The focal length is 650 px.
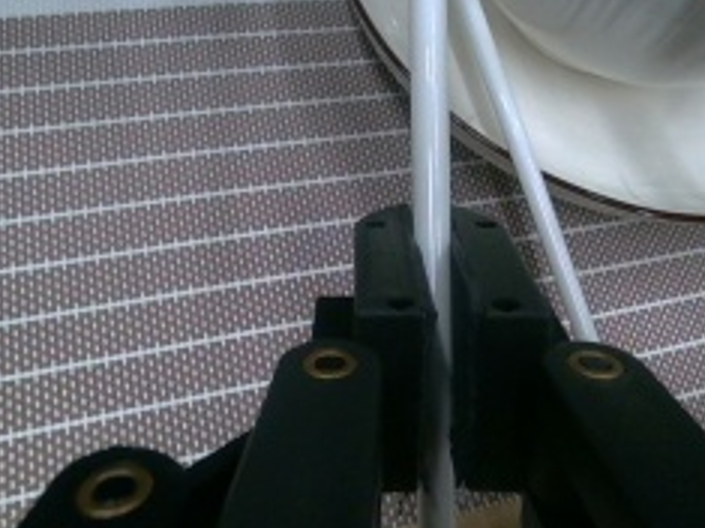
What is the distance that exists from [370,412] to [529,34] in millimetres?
138

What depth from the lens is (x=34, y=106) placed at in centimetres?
17.0

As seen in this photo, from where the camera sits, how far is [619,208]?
152 mm

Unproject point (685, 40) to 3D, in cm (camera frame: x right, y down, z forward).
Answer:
(7.4, -5.0, 14.1)

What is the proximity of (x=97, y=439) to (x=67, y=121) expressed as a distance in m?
0.082

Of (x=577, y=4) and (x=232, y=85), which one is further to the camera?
(x=232, y=85)

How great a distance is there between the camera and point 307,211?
173mm

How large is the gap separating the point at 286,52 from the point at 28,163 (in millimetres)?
77

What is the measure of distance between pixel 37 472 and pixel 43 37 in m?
0.115

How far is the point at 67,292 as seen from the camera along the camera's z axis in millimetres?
155

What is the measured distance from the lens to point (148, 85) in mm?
178

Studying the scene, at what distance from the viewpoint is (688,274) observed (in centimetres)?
18.8

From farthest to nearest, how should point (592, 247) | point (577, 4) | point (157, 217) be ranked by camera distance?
point (592, 247), point (157, 217), point (577, 4)

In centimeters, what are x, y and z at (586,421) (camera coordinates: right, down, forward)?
(2.1, 1.4, 6.0)

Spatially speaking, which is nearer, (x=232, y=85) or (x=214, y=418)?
(x=214, y=418)

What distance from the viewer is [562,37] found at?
0.521ft

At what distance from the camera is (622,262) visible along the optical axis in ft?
0.608
